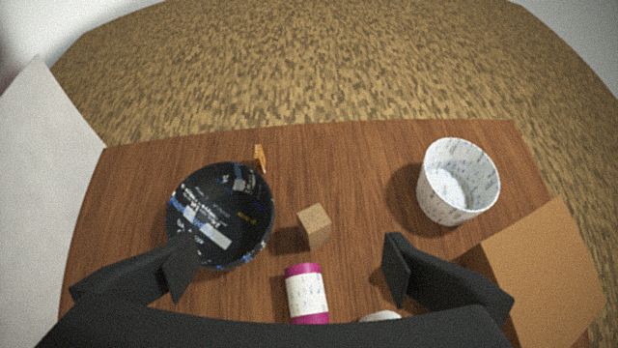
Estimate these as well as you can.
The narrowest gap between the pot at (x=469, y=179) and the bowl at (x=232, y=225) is 23.0 cm.
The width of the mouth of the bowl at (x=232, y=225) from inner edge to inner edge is 16.5 cm.
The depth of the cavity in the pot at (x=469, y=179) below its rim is 7.7 cm.
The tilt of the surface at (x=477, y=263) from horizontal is 90°.
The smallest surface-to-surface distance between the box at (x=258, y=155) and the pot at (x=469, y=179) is 26.9 cm.
